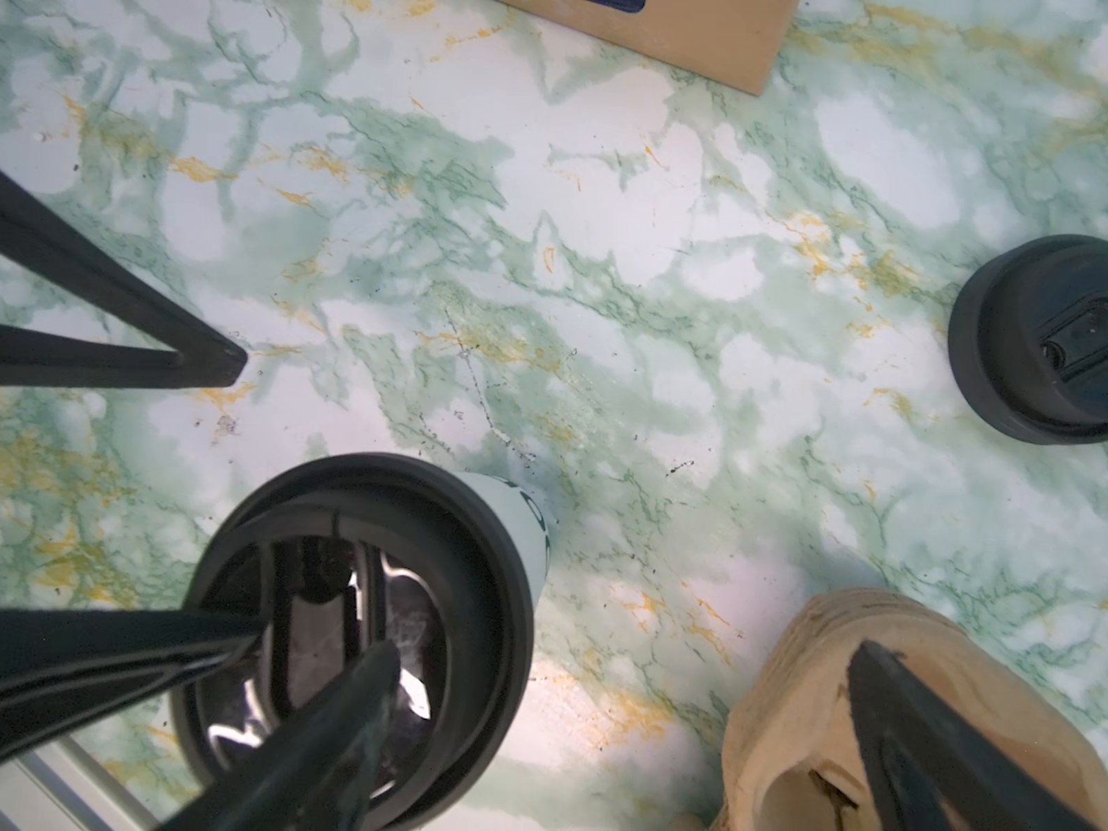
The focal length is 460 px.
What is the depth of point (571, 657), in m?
0.223
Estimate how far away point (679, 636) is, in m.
0.223
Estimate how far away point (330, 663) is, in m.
0.108
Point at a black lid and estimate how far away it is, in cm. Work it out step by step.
Location: (1070, 318)
Edge pixels: (1066, 235), (1070, 443)
Size in the image = √((1070 - 1066)² + (443 - 235)²) = 208 px
Real size ≈ 8.9 cm
Distance from the camera = focal length · real size / size in the image = 460 · 8.9 / 208 = 19.7 cm
